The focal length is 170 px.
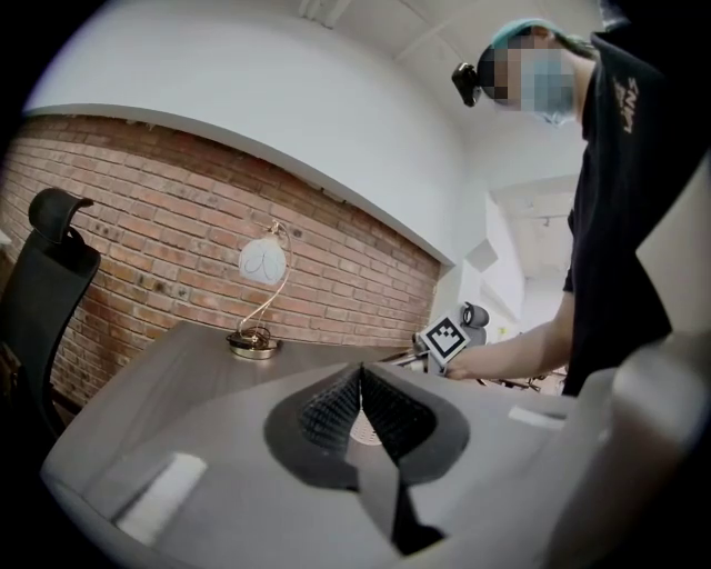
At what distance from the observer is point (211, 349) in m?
0.358

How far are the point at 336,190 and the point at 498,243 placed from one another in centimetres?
137.4

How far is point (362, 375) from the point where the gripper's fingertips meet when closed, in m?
0.012

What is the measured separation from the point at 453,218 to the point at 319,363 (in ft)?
4.204

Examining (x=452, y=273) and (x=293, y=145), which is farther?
(x=452, y=273)

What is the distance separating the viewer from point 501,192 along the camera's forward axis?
1.056m

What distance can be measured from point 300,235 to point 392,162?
60.8cm

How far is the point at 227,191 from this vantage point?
0.494m

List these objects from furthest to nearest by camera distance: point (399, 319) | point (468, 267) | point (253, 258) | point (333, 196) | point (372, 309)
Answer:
point (468, 267) > point (399, 319) > point (372, 309) > point (333, 196) > point (253, 258)

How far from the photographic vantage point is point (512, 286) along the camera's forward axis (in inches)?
100.06

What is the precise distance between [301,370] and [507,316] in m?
4.034

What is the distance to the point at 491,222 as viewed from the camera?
1.061 metres

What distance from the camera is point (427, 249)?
3.364ft

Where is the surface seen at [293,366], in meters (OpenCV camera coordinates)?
(-0.191, 0.249, 0.454)

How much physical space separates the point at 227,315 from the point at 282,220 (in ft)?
1.400

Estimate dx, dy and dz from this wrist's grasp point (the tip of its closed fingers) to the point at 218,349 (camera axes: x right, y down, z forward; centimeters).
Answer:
(-40.3, 13.5, 26.6)

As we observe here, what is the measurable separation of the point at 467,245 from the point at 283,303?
1.240 m

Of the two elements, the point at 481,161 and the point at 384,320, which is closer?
the point at 384,320

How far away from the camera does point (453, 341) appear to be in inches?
9.62

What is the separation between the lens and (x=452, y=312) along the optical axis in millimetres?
1067

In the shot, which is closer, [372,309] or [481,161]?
[372,309]

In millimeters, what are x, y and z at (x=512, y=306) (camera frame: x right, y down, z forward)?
(3089, 462, 2626)

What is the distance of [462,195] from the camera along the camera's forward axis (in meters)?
1.183

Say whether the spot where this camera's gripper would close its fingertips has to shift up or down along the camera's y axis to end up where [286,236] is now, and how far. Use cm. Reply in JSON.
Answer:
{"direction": "up", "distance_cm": 24.4}

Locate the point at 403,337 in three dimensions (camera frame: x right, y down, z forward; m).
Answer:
(0.301, 0.355, 1.046)

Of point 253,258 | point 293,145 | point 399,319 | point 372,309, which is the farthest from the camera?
point 399,319

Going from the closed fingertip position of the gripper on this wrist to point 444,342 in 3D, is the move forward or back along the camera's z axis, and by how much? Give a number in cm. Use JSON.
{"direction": "forward", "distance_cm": 13.7}
